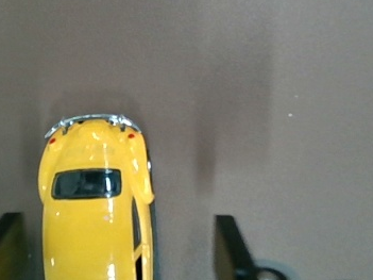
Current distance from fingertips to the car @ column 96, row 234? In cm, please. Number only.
1.5
